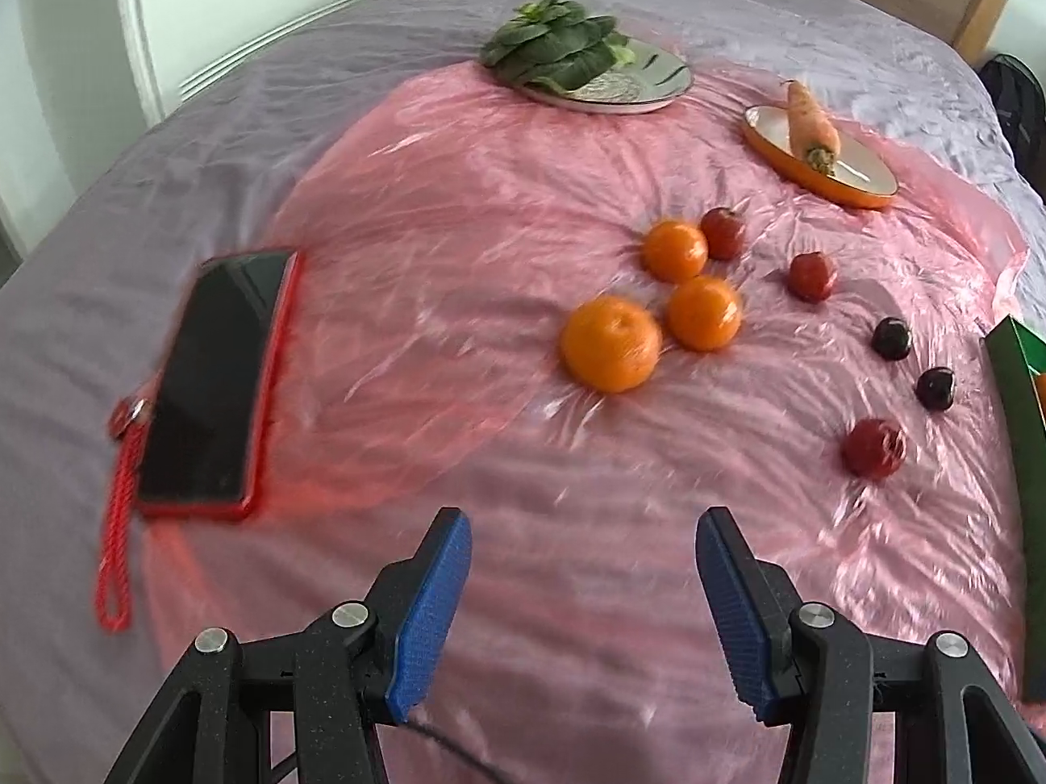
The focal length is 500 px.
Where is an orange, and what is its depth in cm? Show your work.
Location: (610, 346)
Opposite edges: (566, 322), (654, 366)
Apparent size = sqrt((654 - 566)**2 + (366 - 322)**2) = 98 px
Real size ~ 4.5 cm
Distance from the camera = focal length * real size / apparent size = 500 * 4.5 / 98 = 23.0 cm
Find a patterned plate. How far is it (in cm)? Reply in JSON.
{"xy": [637, 88], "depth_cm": 42.3}
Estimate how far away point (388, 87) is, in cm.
34.8
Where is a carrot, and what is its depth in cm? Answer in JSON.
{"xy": [811, 135], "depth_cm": 36.6}
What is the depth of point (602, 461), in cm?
20.7
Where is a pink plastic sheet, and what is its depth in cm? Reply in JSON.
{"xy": [471, 211], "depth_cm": 26.6}
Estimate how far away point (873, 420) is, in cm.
22.2
